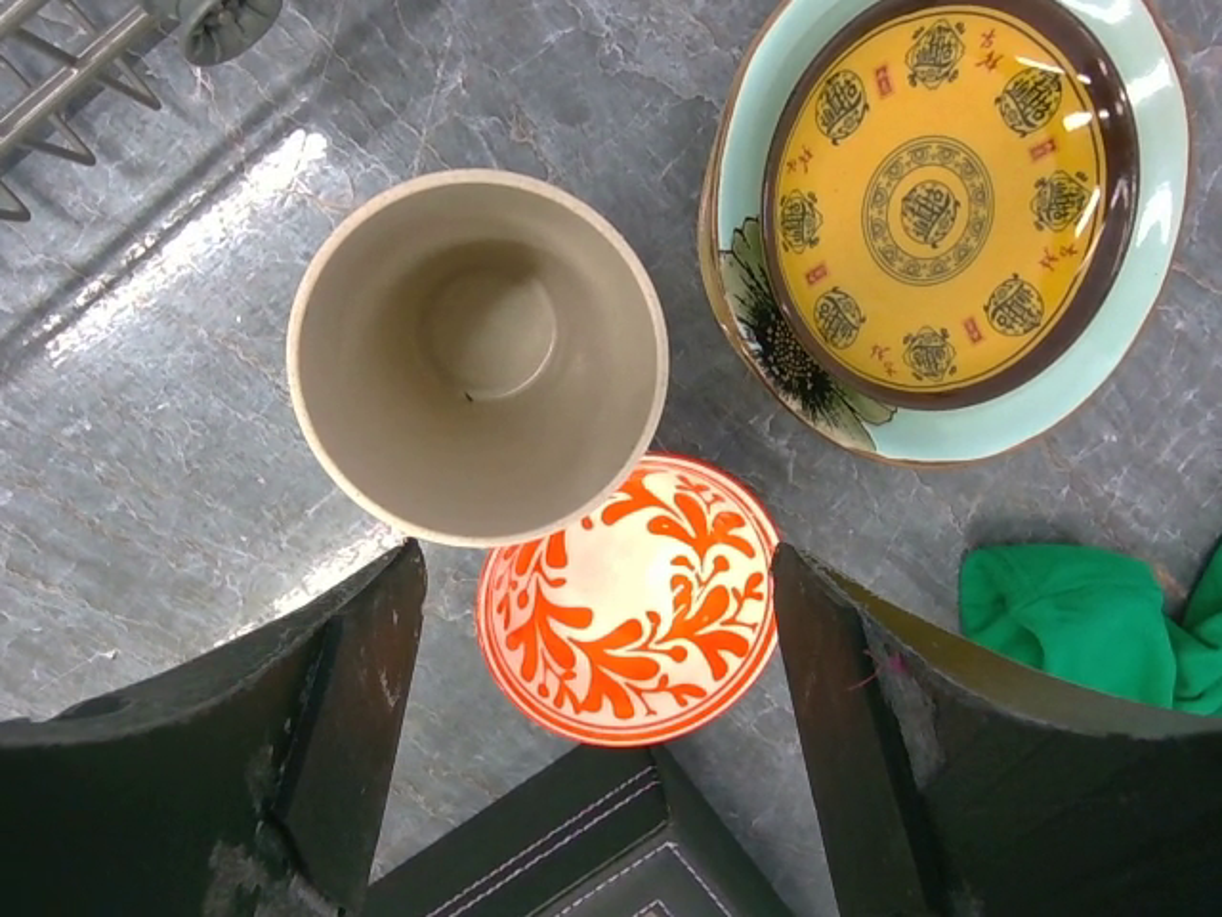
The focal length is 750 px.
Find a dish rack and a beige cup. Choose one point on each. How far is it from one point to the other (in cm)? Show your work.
Dish rack: at (65, 48), depth ≈ 25.0 cm
Beige cup: at (478, 329), depth ≈ 29.4 cm
Offset across the image ≈ 15.9 cm
Depth offset = 29.4 − 25.0 = 4.4 cm
Straight-line distance = √(offset across the image² + depth offset²) = √(15.9² + 4.4²) = 16.5 cm
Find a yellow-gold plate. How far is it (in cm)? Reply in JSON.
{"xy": [951, 176], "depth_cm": 28.4}
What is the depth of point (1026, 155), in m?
0.29
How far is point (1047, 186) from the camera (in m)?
0.29
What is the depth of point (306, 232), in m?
0.28
